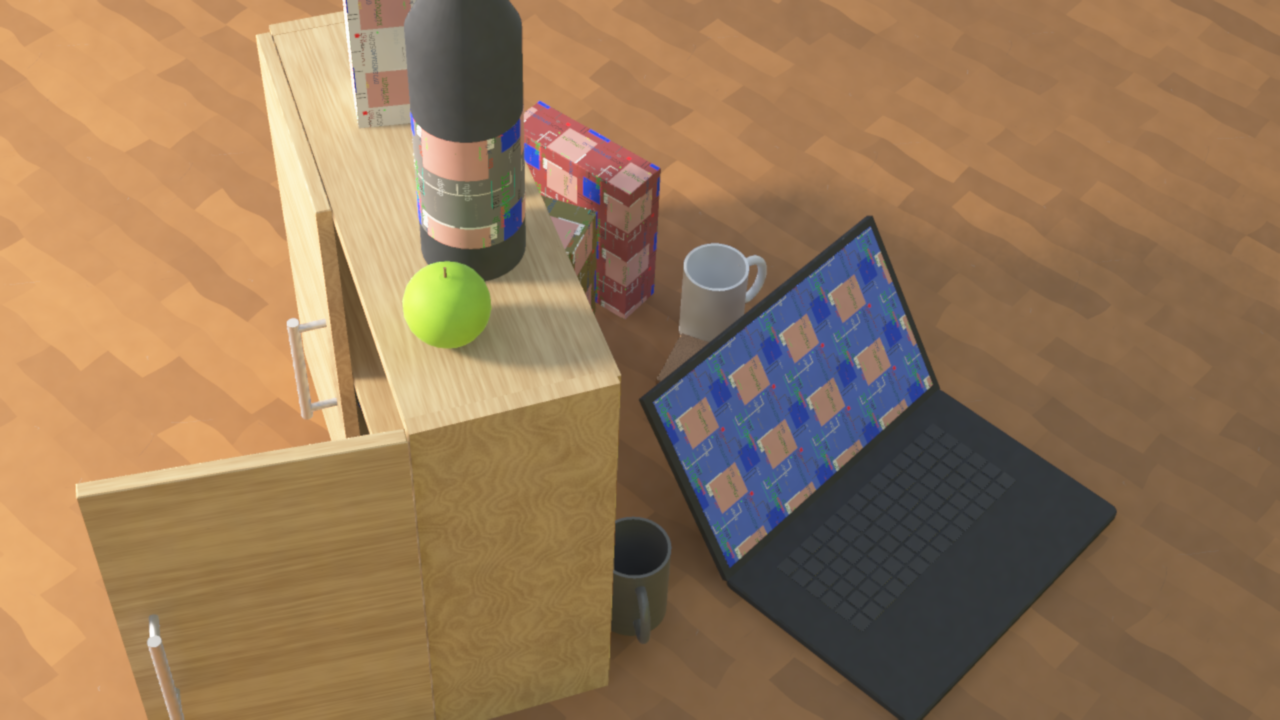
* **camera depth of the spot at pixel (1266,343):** 215 centimetres
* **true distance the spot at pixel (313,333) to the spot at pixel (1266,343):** 108 centimetres
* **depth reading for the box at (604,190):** 201 centimetres
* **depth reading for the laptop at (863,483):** 198 centimetres
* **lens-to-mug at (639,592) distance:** 179 centimetres
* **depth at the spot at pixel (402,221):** 159 centimetres
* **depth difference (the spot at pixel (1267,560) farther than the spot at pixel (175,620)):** 41 centimetres
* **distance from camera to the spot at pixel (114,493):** 140 centimetres
